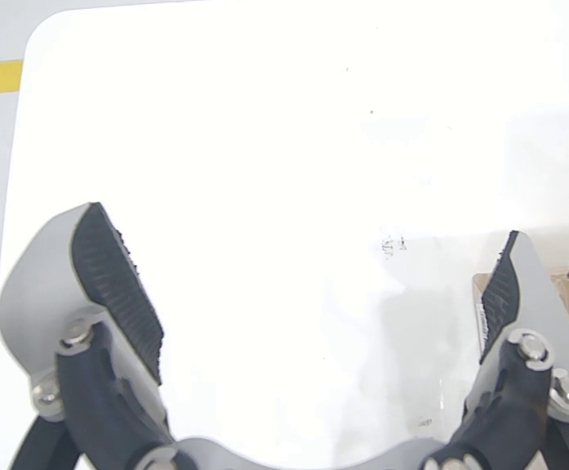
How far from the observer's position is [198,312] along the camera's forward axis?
0.364 m

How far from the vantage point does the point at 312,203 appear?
0.383 meters

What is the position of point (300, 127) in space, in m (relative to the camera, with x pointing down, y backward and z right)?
(-0.114, -0.409, 0.017)

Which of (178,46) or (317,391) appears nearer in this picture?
(317,391)

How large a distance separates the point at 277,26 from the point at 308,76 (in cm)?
7.0

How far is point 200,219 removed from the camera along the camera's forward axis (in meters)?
0.388

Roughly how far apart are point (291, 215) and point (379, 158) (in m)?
0.108

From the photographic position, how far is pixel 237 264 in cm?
37.5

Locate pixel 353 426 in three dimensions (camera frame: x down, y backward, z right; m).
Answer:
(0.161, -0.330, 0.058)

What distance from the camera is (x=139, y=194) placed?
0.398 metres

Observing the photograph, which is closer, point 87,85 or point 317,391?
point 317,391

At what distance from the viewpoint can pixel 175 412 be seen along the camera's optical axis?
13.96 inches

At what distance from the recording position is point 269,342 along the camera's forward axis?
0.352 m

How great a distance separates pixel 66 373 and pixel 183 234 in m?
0.308

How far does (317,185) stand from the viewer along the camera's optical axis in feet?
1.276

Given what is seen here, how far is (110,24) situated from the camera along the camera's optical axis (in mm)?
440

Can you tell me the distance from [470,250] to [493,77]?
0.668 ft

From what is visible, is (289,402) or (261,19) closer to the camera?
(289,402)

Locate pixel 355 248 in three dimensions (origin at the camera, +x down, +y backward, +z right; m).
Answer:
(0.012, -0.371, 0.068)

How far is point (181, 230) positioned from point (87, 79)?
21.0 centimetres

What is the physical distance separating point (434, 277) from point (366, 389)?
0.118 m
